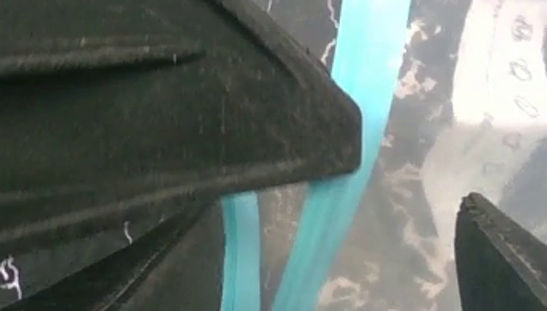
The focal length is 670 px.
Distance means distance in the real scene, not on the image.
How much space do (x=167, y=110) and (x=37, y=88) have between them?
0.059 feet

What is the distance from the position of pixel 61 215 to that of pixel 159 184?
0.050ft

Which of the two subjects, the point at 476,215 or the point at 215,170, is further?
the point at 476,215

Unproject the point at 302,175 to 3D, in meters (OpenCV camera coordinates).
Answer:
(0.005, 0.003, 0.113)

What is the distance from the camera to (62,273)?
1.039ft

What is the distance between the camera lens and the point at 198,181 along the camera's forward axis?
0.347 ft

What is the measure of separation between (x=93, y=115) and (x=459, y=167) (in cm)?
25.3

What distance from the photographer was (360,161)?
12.0 centimetres

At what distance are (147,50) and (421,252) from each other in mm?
241

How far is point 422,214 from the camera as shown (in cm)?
31.6

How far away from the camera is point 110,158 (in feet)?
0.328

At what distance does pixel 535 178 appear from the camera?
31.9cm

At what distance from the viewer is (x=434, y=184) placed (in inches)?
12.58

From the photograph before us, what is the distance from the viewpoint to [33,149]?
0.313 ft

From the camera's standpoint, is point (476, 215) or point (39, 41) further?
point (476, 215)

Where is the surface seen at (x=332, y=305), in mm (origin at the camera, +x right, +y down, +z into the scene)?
(28, 68, 309)

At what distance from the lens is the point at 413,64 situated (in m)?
0.334

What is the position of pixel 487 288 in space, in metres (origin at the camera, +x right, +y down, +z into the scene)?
(0.037, 0.023, 0.115)

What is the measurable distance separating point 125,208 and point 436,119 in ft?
0.825
